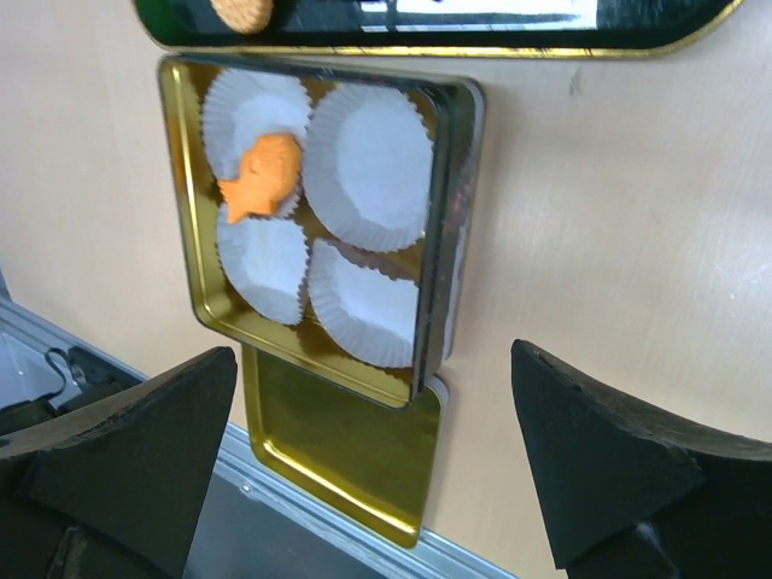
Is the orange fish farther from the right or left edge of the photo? right
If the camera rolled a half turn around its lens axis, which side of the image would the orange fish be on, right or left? right
